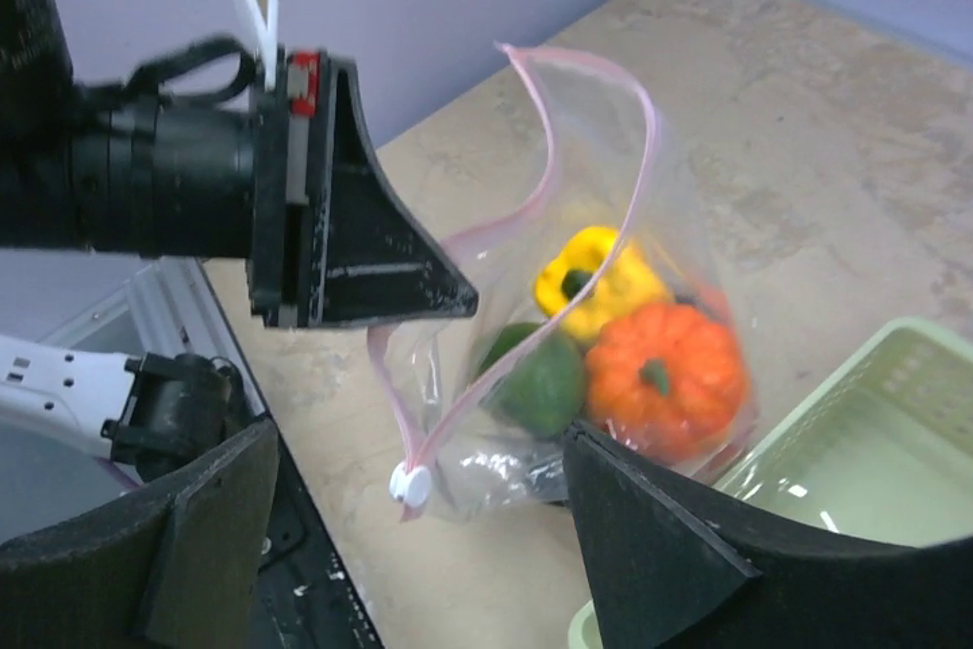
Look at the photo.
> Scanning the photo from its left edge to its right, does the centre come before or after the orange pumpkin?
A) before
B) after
A)
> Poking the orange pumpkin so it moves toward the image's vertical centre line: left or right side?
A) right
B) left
A)
